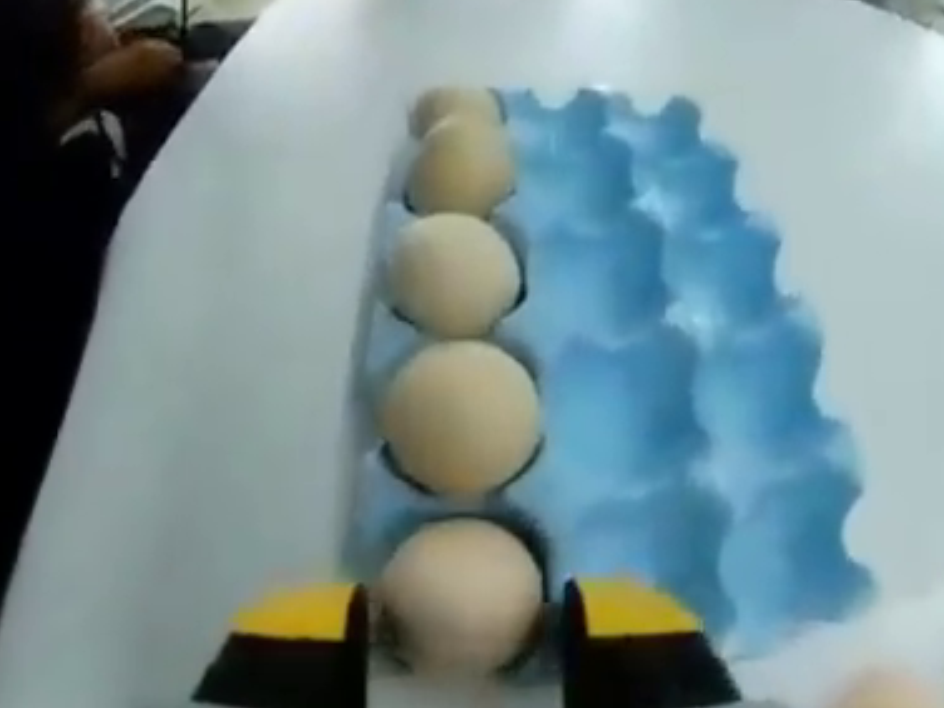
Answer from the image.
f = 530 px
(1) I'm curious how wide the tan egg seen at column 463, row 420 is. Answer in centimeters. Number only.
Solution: 4.0
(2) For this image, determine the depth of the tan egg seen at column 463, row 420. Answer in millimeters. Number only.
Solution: 123
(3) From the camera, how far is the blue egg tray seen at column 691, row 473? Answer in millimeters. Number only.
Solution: 127
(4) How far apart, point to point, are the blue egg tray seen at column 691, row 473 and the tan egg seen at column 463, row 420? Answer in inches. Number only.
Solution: 2.5
